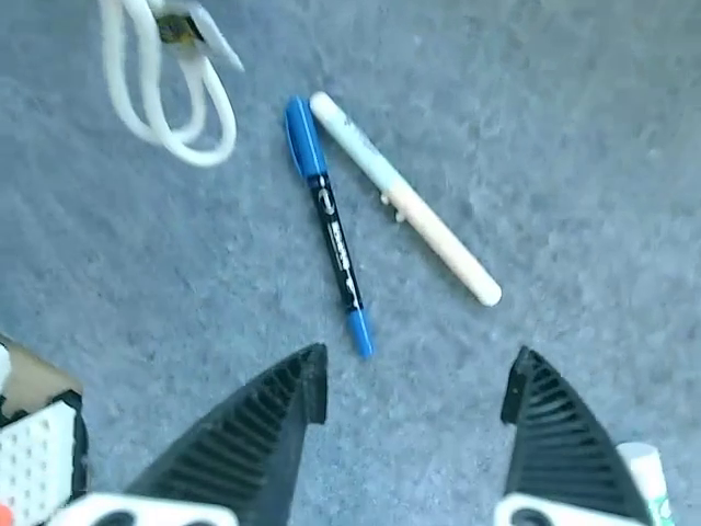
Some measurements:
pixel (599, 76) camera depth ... 26 centimetres
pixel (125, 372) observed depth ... 26 centimetres
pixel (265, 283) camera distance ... 26 centimetres
